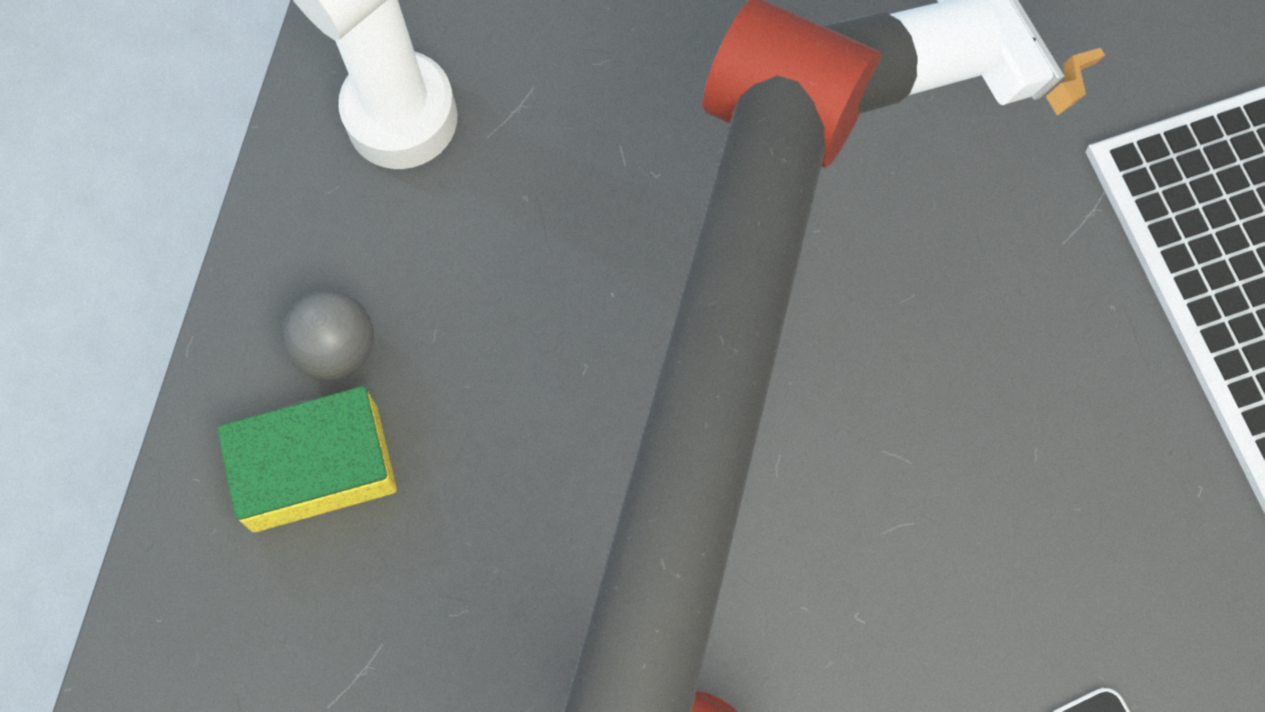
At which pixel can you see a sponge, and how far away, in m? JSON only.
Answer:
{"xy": [306, 459], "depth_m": 0.972}

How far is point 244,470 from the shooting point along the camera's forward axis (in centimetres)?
97.2

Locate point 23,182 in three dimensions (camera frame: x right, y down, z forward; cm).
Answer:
(-78.8, -22.5, 208.1)

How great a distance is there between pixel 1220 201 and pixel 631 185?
0.380 meters

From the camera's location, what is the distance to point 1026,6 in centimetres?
110.3

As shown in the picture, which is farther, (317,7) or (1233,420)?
(1233,420)

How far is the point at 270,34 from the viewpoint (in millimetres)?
2141

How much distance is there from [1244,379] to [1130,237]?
0.382 ft

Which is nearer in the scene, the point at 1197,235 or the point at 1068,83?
the point at 1068,83

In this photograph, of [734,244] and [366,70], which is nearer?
[734,244]

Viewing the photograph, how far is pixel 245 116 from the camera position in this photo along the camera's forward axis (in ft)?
6.895

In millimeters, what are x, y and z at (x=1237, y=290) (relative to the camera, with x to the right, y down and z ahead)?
(380, -41, 1009)

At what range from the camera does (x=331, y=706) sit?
37.82 inches

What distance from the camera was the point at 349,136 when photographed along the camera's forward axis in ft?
3.535

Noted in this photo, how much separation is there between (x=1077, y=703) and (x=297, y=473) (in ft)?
1.577

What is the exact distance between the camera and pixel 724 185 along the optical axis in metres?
0.801

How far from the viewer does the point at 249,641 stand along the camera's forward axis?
97.5 centimetres

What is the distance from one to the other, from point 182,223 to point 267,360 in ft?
3.562
